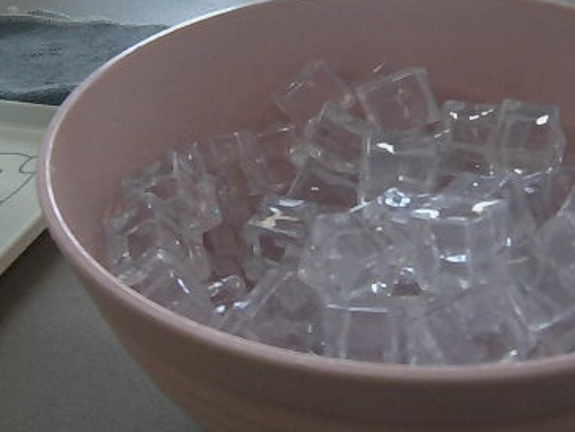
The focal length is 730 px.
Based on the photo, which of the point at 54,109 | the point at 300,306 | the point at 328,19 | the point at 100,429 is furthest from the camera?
the point at 54,109

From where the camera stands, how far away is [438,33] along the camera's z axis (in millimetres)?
280

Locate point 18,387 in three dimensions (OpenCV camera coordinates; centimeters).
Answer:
(-9.3, 5.9, 26.2)

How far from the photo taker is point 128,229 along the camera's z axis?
8.82 inches

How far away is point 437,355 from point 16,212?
0.239 meters

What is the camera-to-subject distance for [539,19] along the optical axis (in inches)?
10.15

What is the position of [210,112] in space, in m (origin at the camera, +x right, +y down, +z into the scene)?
(-0.029, -0.039, 0.278)

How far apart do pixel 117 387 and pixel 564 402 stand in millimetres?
169

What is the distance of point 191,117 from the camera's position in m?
0.271

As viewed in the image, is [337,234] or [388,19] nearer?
[337,234]

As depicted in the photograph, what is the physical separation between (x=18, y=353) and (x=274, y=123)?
0.129 m

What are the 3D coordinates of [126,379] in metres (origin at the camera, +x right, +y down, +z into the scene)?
(-0.056, 0.057, 0.261)

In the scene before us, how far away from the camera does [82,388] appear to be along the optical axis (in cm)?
25.9

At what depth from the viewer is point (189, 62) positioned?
10.48 inches

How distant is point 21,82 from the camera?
442 millimetres

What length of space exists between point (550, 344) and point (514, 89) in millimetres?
133

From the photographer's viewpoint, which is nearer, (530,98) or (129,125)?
(129,125)

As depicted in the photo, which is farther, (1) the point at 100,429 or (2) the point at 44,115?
(2) the point at 44,115

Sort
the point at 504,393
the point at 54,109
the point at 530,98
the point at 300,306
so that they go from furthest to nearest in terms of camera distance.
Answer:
the point at 54,109 → the point at 530,98 → the point at 300,306 → the point at 504,393

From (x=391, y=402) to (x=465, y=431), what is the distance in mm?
17

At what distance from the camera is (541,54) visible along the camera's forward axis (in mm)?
261

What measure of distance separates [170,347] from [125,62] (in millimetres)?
127

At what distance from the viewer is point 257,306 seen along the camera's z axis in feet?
0.651
